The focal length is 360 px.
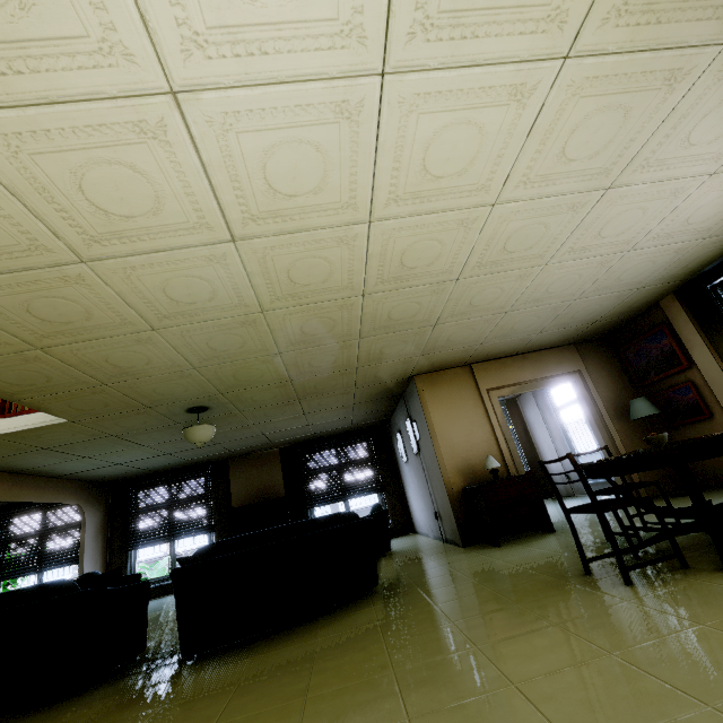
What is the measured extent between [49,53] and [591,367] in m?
7.65

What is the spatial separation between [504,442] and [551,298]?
2.51 metres

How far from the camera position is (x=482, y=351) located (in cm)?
608

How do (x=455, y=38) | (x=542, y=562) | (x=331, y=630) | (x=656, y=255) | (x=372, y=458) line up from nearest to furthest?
(x=455, y=38), (x=331, y=630), (x=542, y=562), (x=656, y=255), (x=372, y=458)

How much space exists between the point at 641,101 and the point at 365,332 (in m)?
3.03

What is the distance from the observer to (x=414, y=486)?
8117 mm

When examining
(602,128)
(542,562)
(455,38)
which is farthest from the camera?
(542,562)

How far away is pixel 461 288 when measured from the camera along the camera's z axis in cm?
394

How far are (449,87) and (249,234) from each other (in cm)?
152

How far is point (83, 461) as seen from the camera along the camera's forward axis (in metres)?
6.83

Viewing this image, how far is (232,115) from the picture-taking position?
5.95ft

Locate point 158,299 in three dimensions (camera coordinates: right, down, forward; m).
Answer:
(-1.68, -0.51, 3.00)

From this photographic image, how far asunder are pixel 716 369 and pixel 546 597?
4.65 metres

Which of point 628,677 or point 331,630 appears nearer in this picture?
point 628,677

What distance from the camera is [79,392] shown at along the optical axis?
4207 millimetres

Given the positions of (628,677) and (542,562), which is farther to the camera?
(542,562)

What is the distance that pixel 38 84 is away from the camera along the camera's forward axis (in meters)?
1.53

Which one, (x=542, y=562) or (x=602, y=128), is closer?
(x=602, y=128)

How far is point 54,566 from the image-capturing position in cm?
845

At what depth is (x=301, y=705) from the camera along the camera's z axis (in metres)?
1.92

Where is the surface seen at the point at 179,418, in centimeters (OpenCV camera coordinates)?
(-293, 91, 580)

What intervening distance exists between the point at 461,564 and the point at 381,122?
4570 millimetres

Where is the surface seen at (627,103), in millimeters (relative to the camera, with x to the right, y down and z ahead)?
(1657, -1608, 2252)
